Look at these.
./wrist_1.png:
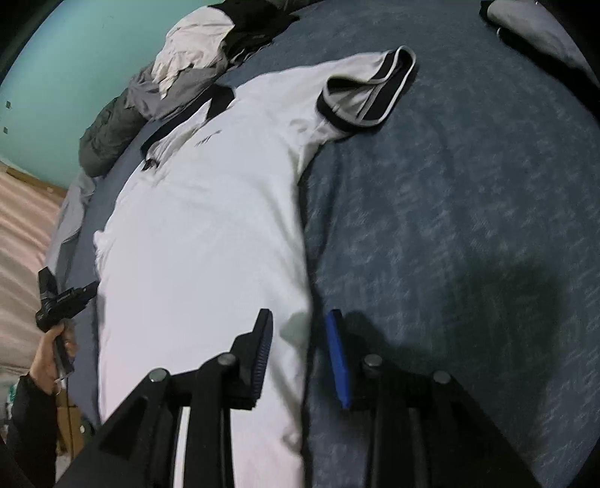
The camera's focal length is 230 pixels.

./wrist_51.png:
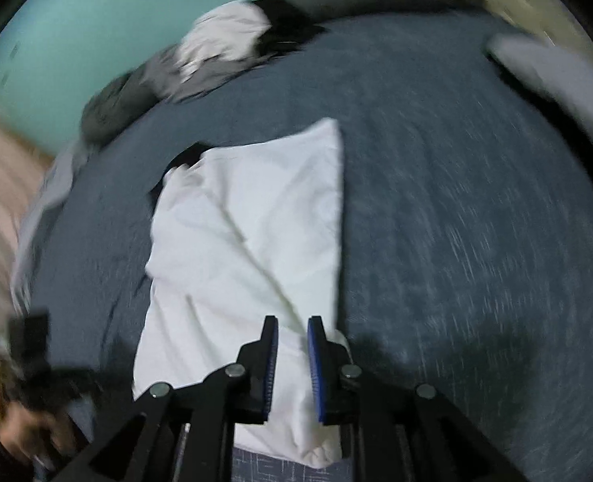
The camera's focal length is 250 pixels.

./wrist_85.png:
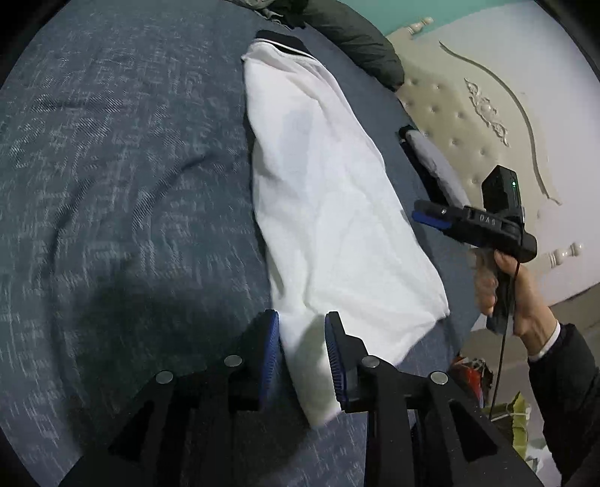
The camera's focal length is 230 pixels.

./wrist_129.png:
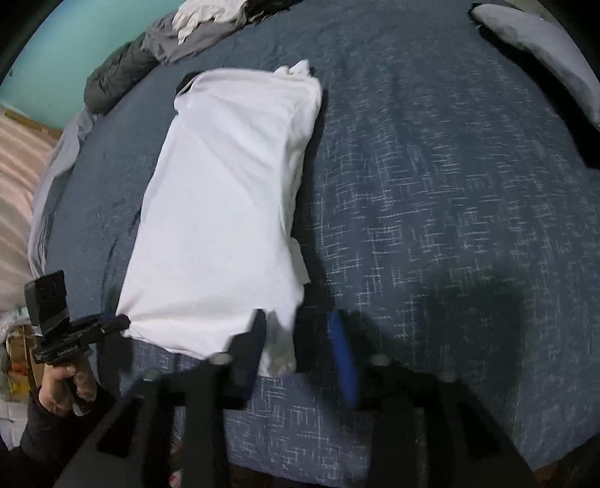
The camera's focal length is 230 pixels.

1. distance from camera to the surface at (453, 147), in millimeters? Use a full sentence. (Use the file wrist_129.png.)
The depth of the surface at (453, 147) is 145 millimetres.
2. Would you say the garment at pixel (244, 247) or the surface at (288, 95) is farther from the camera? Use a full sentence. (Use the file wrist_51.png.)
Of the garment at pixel (244, 247) and the surface at (288, 95), the more remote from the camera is the surface at (288, 95).
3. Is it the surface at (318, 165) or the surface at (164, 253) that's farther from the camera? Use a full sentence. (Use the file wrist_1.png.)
Between the surface at (164, 253) and the surface at (318, 165), the one that lies farther from the camera is the surface at (164, 253).
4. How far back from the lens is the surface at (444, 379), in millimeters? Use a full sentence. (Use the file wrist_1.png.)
The camera sees the surface at (444, 379) at a depth of 60 millimetres.
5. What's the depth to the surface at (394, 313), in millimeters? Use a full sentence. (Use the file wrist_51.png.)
The surface at (394, 313) sits 179 millimetres from the camera.
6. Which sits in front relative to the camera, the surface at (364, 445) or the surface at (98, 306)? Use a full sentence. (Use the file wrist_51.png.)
Of the surface at (364, 445) and the surface at (98, 306), the one in front from the camera's view is the surface at (364, 445).
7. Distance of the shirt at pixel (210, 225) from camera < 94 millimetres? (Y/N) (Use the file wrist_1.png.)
N
